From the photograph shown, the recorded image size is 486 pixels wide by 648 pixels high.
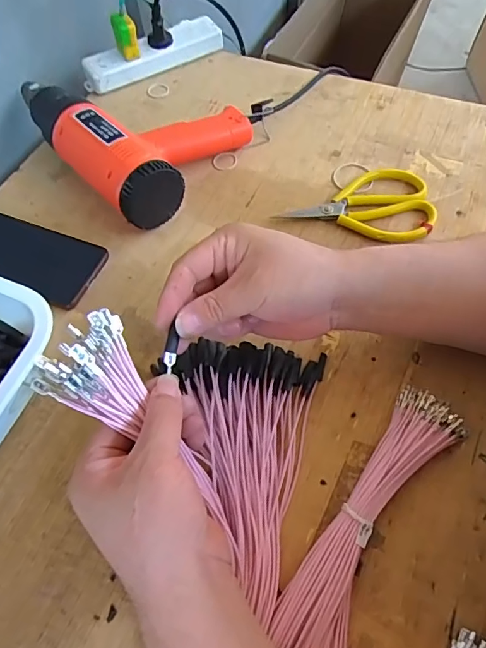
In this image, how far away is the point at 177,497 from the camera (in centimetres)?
26.0

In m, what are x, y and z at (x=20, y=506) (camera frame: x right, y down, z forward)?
(-0.173, 0.142, 0.363)

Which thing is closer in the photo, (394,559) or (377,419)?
(394,559)

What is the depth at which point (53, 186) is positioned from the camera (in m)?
0.543

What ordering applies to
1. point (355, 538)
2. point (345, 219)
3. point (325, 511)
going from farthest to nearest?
point (345, 219) → point (325, 511) → point (355, 538)

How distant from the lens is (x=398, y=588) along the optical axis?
32.4 centimetres

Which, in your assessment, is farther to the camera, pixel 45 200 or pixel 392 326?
pixel 45 200

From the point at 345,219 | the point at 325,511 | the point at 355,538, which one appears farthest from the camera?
the point at 345,219

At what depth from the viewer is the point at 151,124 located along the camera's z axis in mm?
601

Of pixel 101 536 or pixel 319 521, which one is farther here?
pixel 319 521

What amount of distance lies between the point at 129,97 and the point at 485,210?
461 millimetres

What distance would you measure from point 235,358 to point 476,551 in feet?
0.739

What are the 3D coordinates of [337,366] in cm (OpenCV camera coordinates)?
(8.4, 3.8, 41.3)

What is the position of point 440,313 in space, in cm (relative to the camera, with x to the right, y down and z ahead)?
(14.8, -0.8, 35.0)

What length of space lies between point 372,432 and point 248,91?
46.6 cm

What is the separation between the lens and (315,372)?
0.403m

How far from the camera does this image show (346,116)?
1.912 feet

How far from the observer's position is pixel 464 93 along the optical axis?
1.706 meters

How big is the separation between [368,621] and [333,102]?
1.835 feet

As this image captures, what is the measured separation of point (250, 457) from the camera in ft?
1.182

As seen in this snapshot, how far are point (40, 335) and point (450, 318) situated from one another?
1.040 feet

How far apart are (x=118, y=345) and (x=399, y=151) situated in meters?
0.421

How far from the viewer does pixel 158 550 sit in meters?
0.246
